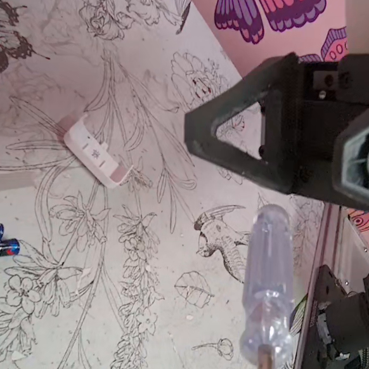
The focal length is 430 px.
If I'm looking through this camera, how far away is point (107, 335)? Answer in a sentence. -> The z-distance from the camera to point (107, 335) is 0.310 m.
If I'm looking through this camera, how far away is point (321, 126)? Answer in a sentence. -> The distance from the camera to point (321, 126) is 0.205 m.
Which has the lower depth value, point (165, 52) or point (149, 139)? Answer in a sentence. -> Looking at point (165, 52) and point (149, 139), what sits nearer the lens is point (149, 139).
Okay, point (84, 28) versus point (113, 179): which one's closer to the camera? Answer in a sentence. -> Between point (84, 28) and point (113, 179), the one more in the foreground is point (113, 179).
Length of the straight line joining point (113, 179) and point (84, 28)? Answer in a sentence. -> As the crow flies, point (113, 179) to point (84, 28) is 0.155 m.
How far away does point (142, 303) sit from the point where this was shot? Answer in a sentence. -> In camera coordinates, point (142, 303) has a depth of 0.344 m.
Compute the norm of the vector from point (165, 52) to point (107, 335). Answer in a sentence. -> A string stretched from point (165, 52) to point (107, 335) would measure 0.336 m.
